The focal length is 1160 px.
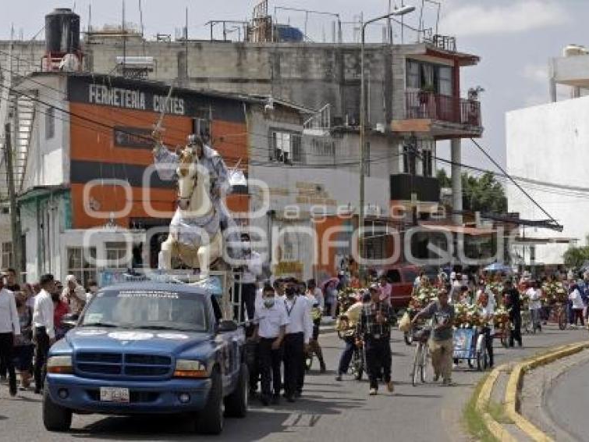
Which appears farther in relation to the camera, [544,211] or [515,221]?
[544,211]

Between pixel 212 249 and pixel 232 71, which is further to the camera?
pixel 232 71

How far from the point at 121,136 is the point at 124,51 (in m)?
11.7

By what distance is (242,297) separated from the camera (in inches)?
695

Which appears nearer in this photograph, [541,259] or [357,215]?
[357,215]

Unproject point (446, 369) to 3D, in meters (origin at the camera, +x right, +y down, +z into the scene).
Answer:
(2.77, 2.71, 21.18)

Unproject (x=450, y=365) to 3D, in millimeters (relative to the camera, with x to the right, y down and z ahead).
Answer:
(2859, 2637, 21275)

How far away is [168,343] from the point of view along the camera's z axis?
1321 centimetres

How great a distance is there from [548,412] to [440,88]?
38661mm

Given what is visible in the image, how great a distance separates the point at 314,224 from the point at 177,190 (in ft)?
91.9

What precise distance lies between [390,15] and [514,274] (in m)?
12.9

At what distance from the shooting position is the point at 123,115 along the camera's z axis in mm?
38826

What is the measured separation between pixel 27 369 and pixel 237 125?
2513cm

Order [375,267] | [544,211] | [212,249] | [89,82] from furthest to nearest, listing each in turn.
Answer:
[544,211], [375,267], [89,82], [212,249]

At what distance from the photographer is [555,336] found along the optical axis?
35.4 m

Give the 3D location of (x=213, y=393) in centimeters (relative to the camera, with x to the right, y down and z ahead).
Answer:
(-93, 197, 1329)

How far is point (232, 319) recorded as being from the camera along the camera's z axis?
1635cm

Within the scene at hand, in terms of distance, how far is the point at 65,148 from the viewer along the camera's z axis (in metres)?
36.7

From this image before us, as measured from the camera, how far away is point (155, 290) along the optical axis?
14.4 m

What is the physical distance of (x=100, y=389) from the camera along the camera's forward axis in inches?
508

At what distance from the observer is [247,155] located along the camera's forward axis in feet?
142

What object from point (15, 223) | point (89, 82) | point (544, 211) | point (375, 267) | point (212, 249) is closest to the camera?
point (212, 249)

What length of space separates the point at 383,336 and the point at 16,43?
35174mm
